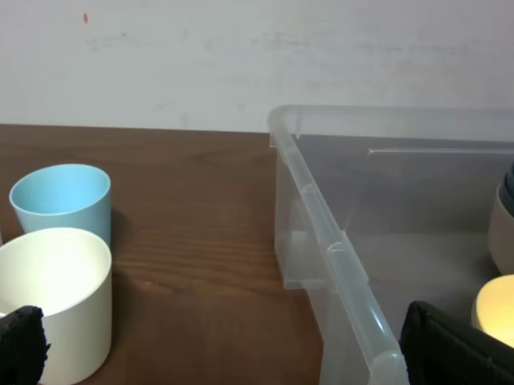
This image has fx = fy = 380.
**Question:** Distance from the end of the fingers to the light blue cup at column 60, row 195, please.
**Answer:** 28.1 cm

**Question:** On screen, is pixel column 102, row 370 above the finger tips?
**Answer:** no

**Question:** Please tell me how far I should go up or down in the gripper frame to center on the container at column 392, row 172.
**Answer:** 6.8 cm down

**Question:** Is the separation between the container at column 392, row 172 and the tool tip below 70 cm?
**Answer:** yes

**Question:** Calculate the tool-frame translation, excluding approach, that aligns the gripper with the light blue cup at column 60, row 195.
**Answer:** 14.0 cm left; 8.0 cm down

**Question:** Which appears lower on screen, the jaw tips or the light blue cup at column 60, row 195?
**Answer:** the jaw tips

